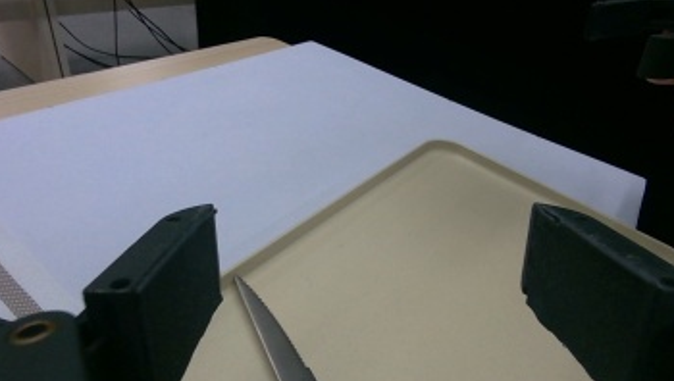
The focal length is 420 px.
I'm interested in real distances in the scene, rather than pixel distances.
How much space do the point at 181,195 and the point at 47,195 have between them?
96mm

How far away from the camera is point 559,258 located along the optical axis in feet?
0.286

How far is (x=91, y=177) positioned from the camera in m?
0.337

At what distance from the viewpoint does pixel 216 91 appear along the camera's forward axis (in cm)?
49.2

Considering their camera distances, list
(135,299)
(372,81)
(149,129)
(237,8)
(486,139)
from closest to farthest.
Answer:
1. (135,299)
2. (149,129)
3. (486,139)
4. (372,81)
5. (237,8)

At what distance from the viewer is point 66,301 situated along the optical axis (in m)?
0.246

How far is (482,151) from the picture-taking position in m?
0.488

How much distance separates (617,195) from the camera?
0.458 metres

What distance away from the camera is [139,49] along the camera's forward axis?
1.985 metres

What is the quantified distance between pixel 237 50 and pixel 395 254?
0.475m

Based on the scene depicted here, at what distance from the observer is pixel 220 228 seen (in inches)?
12.48

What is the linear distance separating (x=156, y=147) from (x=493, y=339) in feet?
1.060

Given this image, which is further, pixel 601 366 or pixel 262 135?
pixel 262 135

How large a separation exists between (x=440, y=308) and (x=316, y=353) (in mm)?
94

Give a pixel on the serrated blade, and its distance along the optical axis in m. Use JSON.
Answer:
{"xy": [284, 372], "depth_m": 0.229}

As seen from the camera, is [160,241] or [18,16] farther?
[18,16]

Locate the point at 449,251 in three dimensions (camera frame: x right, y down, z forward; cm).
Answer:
(9.1, 4.9, 33.5)

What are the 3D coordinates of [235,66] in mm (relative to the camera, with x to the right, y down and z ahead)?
(-134, -165, 559)
